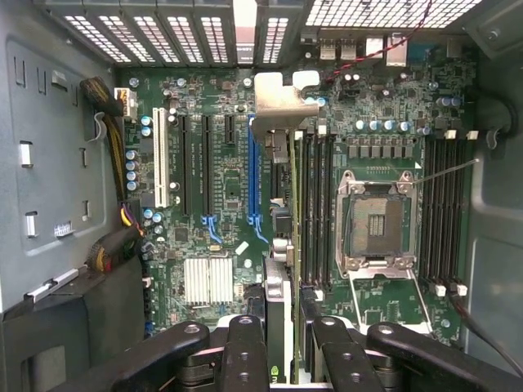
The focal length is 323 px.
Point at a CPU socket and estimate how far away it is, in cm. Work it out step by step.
Location: (376, 221)
Opposite edges: (376, 181), (376, 268)
Apparent span = 268 - 181 = 87 px
Physical span ≈ 8.1 cm
Distance = focal length * physical span / apparent span = 323 * 8.1 / 87 = 30.1 cm
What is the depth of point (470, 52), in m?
0.290
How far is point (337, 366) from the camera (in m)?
0.080
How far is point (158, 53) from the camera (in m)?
0.248
